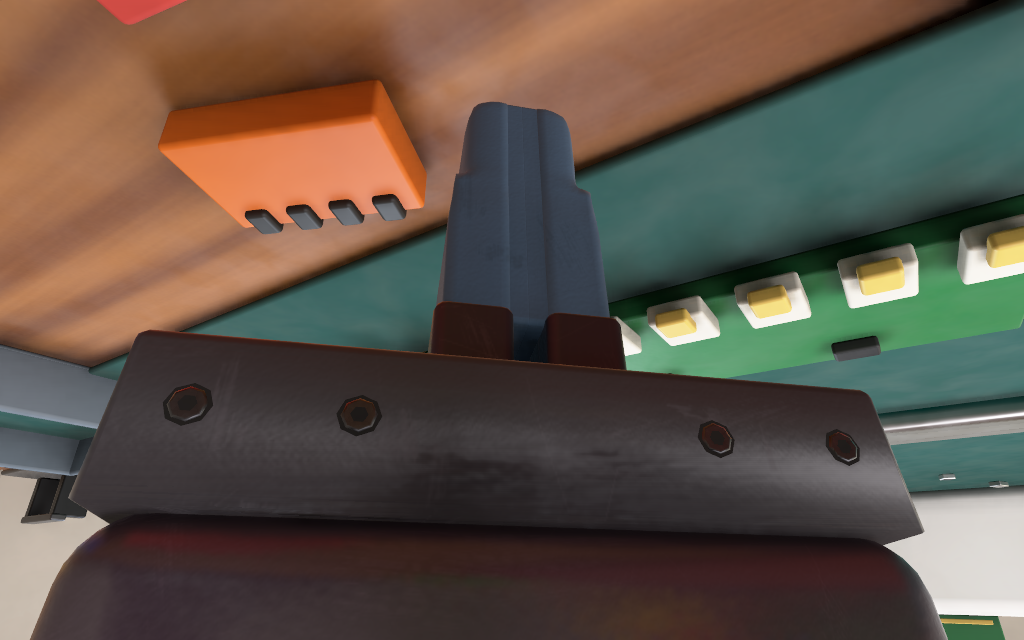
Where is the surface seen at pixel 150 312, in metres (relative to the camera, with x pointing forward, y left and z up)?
(0.352, 0.227, 0.005)

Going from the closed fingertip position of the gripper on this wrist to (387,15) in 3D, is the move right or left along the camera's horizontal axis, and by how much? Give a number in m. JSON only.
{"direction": "left", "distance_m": 0.035}

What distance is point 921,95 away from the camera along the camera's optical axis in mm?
182

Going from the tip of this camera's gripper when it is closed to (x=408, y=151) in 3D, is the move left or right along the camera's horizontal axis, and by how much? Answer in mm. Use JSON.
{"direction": "left", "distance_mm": 37}

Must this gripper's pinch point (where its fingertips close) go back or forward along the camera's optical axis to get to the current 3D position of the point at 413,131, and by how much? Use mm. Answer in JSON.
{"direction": "forward", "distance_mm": 81}

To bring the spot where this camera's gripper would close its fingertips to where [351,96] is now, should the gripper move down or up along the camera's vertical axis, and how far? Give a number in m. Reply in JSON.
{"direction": "up", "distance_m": 0.041}

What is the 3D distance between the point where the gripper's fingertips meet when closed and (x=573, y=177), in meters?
0.03

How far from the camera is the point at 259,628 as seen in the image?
50mm

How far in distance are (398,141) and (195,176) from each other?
3.01 inches

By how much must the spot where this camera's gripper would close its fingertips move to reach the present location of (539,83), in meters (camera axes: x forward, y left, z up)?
(0.061, -0.011, 0.047)

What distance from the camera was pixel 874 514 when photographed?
6.8 cm

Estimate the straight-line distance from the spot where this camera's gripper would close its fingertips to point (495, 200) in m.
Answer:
0.04

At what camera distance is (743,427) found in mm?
72

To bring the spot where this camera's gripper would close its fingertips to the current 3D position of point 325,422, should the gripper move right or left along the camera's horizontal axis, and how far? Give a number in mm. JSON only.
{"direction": "left", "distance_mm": 19}

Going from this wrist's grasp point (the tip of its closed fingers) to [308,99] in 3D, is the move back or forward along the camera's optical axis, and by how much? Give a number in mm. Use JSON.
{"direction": "forward", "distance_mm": 60}

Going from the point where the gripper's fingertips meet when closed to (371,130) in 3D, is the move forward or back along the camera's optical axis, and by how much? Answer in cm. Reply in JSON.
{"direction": "forward", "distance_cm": 5.6}

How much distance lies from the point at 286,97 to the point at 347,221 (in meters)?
0.05

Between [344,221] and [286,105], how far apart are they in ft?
0.16

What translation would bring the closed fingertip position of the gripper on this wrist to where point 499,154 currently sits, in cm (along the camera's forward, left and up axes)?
(-2.6, 0.1, -0.3)

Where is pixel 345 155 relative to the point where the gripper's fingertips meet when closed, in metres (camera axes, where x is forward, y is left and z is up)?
(0.067, 0.056, 0.024)
